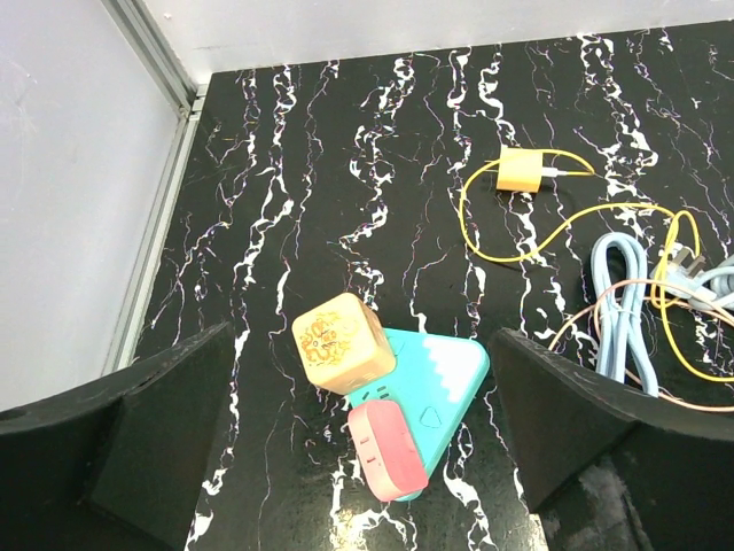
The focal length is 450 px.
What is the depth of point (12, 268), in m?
0.391
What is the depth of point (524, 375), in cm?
12.0
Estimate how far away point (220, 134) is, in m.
0.572
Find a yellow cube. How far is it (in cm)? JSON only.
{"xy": [345, 350], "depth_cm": 32.0}
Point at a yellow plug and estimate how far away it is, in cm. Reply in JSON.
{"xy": [521, 165], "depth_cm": 44.7}
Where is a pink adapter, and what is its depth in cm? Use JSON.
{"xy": [388, 454], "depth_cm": 29.2}
